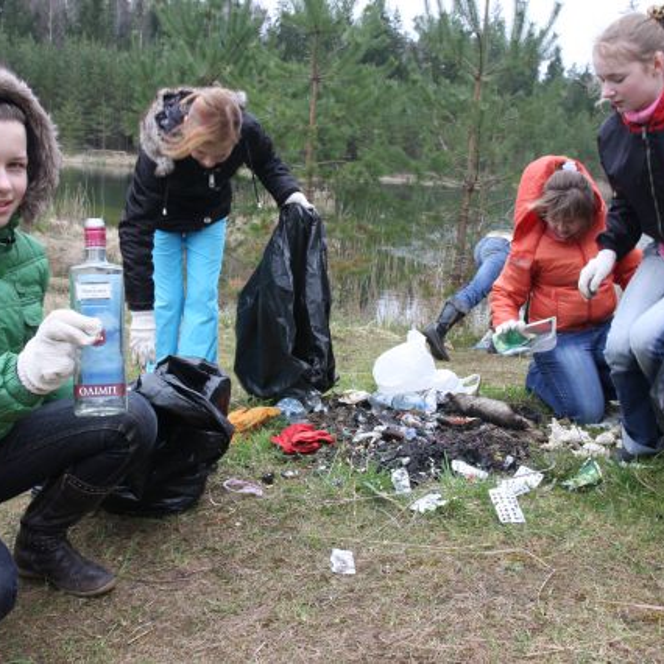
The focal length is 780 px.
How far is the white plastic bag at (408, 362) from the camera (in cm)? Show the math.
Edge pixels: (410, 330), (409, 393)
Real span ~ 29.1 cm
Apparent span = sqrt((410 - 409)**2 + (393 - 330)**2) = 63 px
Depth = focal length * real span / apparent span = 780 * 29.1 / 63 = 360.3 cm
